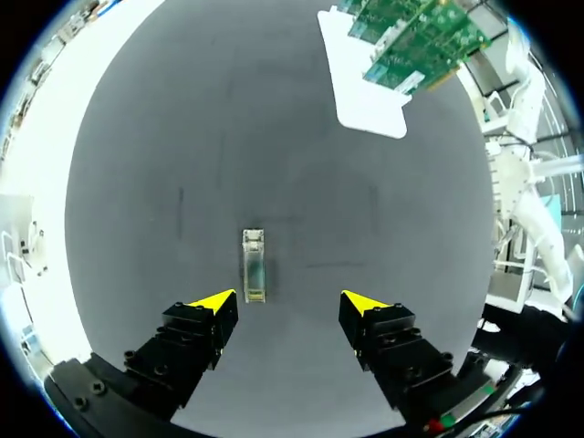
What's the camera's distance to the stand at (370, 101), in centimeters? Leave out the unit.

15.5

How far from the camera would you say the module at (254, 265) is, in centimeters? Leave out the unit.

13.9

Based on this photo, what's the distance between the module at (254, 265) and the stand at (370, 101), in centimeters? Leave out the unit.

18.7

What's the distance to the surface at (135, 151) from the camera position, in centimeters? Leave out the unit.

12.4

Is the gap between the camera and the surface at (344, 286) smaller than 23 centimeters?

Yes

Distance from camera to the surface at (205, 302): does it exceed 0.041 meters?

Yes

